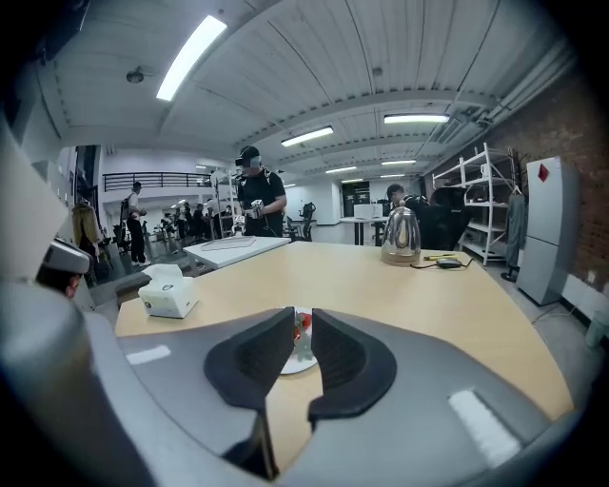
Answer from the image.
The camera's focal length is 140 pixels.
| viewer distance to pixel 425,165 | 3713 mm |
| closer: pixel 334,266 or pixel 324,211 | Pixel 334,266 |
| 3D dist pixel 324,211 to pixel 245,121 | 3443 mm |
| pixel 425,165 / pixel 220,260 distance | 6062 mm |
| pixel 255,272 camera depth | 536 mm |
